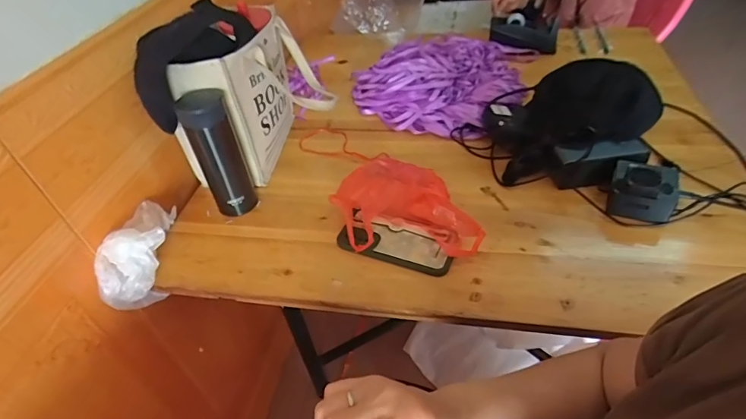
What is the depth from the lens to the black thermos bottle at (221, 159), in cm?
65.8
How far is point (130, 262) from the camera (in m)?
0.587
